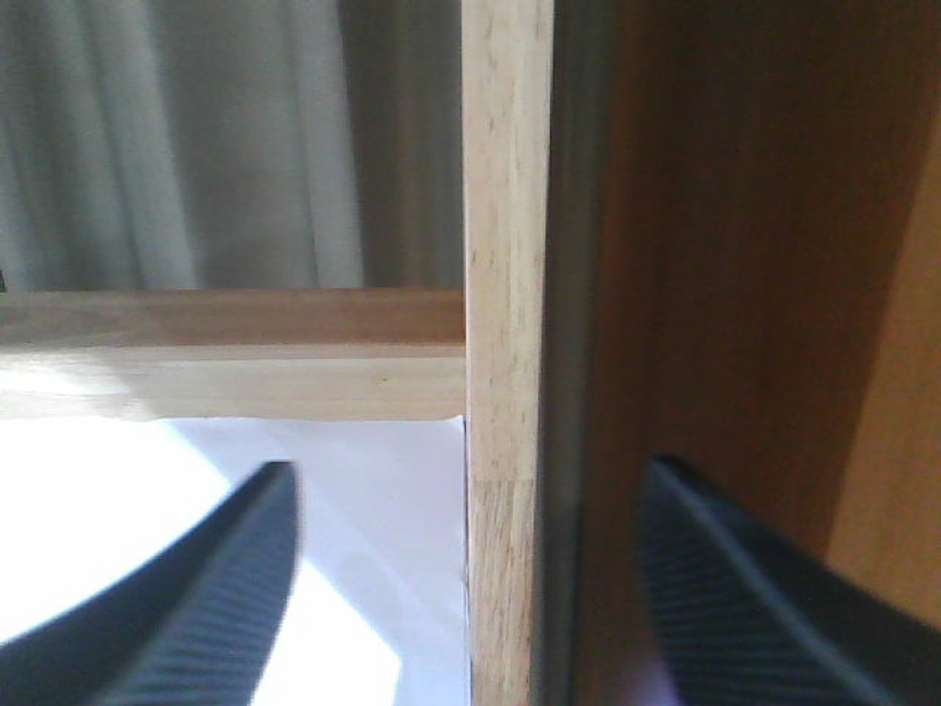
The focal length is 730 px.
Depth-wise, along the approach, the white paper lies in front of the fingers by 0.18 m.
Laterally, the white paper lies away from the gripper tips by 0.16 m left.
